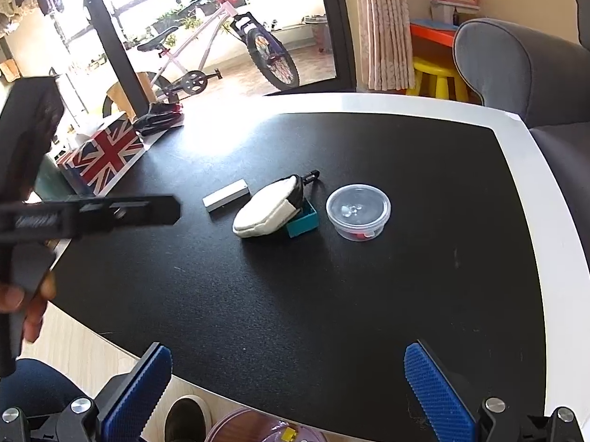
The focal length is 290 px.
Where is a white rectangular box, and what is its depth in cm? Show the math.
Pixel: (227, 197)
Edges: (204, 205), (247, 185)
Span in the image = √((247 - 204)² + (205 - 185)²) = 47 px
Real span ≈ 5.7 cm
Depth = focal length × real span / span in the image = 290 × 5.7 / 47 = 35.2 cm
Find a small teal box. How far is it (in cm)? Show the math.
Pixel: (304, 225)
Edges: (291, 238), (315, 210)
Span in the image = √((315 - 291)² + (238 - 210)²) = 37 px
Real span ≈ 3.5 cm
Depth = focal length × real span / span in the image = 290 × 3.5 / 37 = 27.4 cm
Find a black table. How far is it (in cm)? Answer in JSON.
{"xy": [286, 299], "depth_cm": 24.7}
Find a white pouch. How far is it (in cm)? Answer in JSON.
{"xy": [269, 208], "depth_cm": 25.3}
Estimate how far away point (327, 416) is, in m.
0.182
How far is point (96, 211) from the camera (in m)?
0.117
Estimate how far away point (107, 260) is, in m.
0.339
